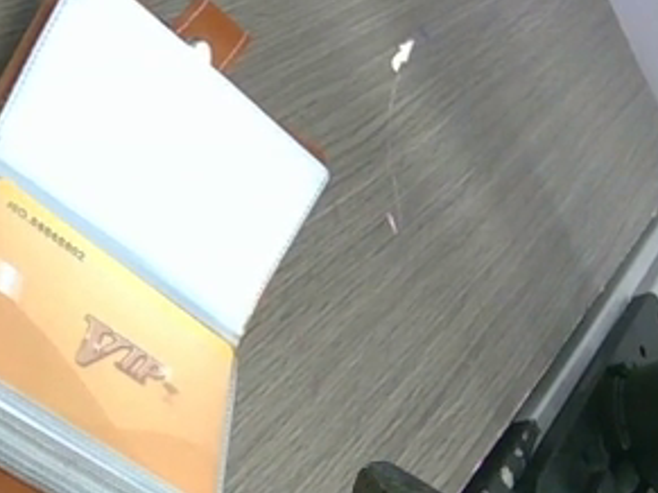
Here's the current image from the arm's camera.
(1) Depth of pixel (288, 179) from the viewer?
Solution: about 0.297 meters
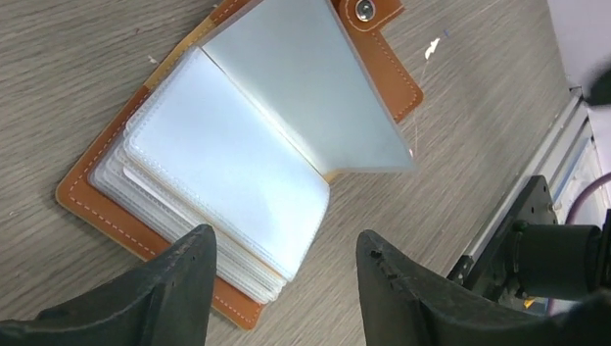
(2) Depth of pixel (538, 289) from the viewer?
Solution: about 0.349 meters
